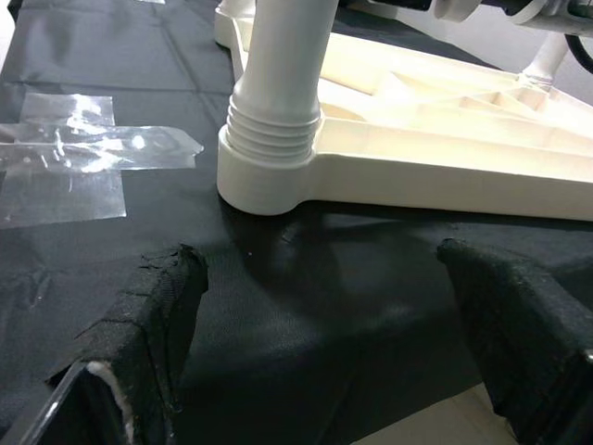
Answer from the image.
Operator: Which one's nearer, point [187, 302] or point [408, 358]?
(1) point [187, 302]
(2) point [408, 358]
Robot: 1
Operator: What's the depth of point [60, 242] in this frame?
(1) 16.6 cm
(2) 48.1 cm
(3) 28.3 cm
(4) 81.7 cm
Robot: 1
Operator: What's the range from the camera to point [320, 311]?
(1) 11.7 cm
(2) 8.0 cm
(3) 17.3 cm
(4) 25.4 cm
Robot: 3
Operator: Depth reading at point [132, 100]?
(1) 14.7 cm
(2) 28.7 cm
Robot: 2
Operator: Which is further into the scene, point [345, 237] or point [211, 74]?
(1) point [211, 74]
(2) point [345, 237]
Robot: 1
